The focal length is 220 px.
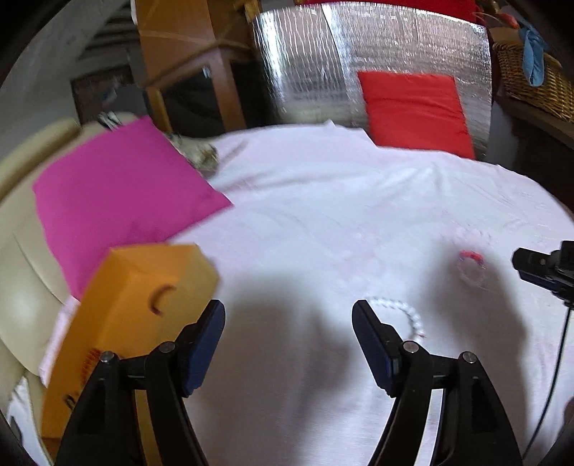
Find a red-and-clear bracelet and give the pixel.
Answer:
[471, 265]

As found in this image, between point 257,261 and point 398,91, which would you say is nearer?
point 257,261

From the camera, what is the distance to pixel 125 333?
225 mm

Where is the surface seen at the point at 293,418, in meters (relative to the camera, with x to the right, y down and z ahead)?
(0.005, 0.138, 0.138)

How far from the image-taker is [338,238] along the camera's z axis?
293 mm

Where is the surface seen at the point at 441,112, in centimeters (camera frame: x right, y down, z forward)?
(54.7, -47.6, 52.6)

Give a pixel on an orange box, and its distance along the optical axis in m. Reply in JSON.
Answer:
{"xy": [143, 305], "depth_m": 0.256}

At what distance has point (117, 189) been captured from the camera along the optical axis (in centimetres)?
31.1

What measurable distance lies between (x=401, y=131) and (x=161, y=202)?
0.71 metres

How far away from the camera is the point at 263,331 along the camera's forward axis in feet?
0.68

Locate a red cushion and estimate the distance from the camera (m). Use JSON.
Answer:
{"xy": [412, 111], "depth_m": 0.562}

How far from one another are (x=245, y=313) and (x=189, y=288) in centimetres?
6.5

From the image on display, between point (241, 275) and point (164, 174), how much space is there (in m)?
0.28

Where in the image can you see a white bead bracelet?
(405, 312)

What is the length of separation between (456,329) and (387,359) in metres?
0.17

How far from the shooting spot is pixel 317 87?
0.74m

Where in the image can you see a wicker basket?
(511, 64)

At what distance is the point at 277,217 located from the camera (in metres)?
0.37

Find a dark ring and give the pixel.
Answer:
(161, 298)

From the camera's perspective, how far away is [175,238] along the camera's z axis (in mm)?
384

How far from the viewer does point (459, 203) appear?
0.981 feet

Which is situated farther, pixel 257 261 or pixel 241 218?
pixel 241 218

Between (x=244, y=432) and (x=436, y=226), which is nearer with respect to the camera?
(x=244, y=432)
